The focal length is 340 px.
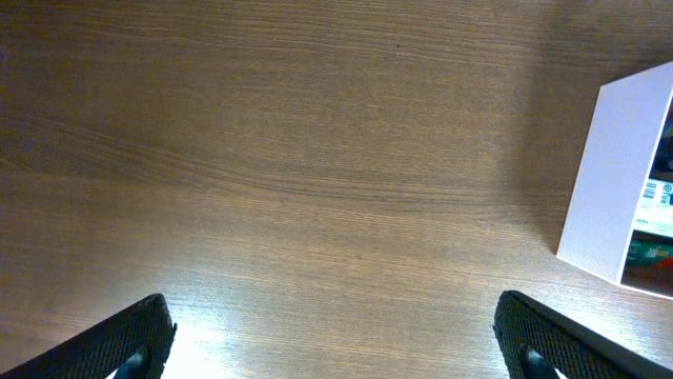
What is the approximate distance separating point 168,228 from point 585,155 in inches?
19.10

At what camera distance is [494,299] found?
15.18 inches

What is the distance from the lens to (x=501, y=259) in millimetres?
382

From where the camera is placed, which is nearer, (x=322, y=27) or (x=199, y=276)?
(x=322, y=27)

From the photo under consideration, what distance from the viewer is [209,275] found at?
419 mm

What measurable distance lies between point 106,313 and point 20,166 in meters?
0.22

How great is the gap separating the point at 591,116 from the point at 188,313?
1.704 feet

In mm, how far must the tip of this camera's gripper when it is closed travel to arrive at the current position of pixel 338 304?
326

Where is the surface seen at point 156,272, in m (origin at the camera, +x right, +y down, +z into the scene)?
(-0.229, 0.102, 0.426)

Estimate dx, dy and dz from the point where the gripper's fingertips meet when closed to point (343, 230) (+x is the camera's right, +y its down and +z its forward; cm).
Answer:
(0.6, 1.2, 30.3)

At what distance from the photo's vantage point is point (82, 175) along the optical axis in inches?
16.86

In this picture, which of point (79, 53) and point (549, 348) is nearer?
point (549, 348)

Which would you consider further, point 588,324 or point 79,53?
point 79,53

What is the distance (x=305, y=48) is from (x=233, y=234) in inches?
9.19

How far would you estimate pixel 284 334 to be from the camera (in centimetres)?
41.3

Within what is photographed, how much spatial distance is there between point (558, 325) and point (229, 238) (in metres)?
0.39

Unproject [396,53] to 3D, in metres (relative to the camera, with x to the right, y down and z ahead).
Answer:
(0.065, -0.154, 0.381)

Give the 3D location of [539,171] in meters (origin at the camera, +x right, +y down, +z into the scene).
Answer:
(0.221, -0.021, 0.373)

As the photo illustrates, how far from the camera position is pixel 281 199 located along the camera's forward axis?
1.325 feet

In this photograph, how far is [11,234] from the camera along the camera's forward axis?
44.3cm

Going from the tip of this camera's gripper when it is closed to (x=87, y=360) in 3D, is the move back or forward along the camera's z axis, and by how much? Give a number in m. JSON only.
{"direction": "back", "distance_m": 0.031}

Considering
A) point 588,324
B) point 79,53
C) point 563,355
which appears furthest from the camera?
point 79,53

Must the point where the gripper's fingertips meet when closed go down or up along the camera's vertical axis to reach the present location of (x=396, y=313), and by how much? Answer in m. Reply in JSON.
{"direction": "down", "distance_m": 0.109}

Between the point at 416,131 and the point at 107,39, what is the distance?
0.39 m

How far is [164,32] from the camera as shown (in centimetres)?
40.6

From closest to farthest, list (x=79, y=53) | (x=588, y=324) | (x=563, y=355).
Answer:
(x=563, y=355), (x=588, y=324), (x=79, y=53)

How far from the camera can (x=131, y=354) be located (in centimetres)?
7.7
